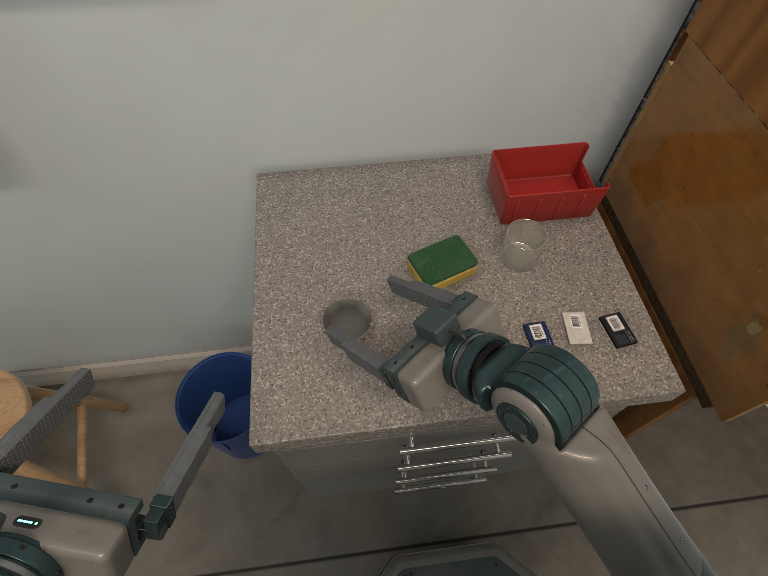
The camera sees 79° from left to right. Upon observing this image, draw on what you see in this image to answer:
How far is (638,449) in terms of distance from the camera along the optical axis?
4.535ft

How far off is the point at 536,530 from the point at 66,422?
1.410 meters

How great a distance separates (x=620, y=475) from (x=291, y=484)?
3.732ft

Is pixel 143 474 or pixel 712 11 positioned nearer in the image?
pixel 712 11

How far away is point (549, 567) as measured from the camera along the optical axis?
122.2 cm

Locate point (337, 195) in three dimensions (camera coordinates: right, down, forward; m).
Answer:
(-0.084, -0.166, 0.841)

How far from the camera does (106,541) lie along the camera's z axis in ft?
1.071

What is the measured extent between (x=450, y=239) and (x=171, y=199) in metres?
0.548

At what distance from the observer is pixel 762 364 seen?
58.7cm

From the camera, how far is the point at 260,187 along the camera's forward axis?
0.852 meters

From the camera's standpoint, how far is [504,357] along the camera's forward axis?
42.9 cm

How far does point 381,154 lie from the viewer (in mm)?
873

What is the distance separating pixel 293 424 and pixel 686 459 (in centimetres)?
129.2

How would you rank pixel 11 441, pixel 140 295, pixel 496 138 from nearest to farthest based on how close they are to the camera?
1. pixel 11 441
2. pixel 496 138
3. pixel 140 295

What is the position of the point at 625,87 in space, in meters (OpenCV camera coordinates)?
(0.421, -0.349, 0.814)

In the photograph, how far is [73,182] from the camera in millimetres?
840

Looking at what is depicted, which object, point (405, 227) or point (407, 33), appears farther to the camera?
point (405, 227)

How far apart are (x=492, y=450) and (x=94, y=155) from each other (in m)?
0.922

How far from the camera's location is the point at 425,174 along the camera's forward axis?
87.0 centimetres

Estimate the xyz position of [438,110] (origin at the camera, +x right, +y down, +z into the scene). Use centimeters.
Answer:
(9.4, -30.6, 80.6)

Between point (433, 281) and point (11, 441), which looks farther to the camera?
point (433, 281)

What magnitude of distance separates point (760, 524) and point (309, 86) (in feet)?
5.220

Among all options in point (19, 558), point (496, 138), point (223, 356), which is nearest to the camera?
point (19, 558)
